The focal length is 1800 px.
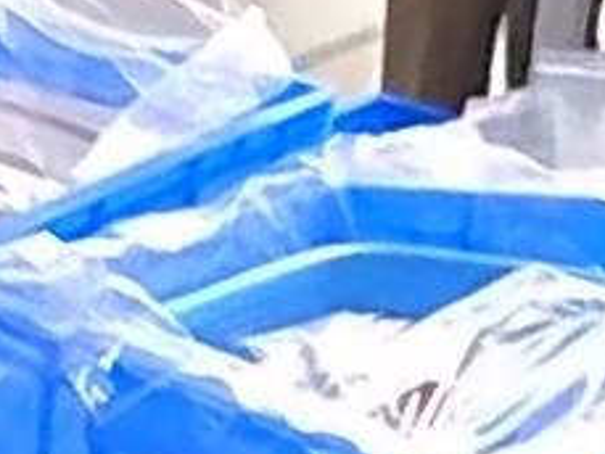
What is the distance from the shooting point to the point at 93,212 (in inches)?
38.67

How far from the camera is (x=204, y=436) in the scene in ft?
2.391

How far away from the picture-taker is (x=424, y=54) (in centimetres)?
236.1

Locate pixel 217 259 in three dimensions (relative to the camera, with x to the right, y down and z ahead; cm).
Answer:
(-4.7, 1.8, 100.0)

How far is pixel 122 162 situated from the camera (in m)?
1.018

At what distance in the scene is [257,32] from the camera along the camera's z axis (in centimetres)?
111.1

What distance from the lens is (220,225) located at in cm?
100.8

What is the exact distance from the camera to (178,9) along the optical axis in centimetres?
116.1

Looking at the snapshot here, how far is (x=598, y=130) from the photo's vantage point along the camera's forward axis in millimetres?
1503

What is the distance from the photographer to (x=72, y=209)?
96.2cm
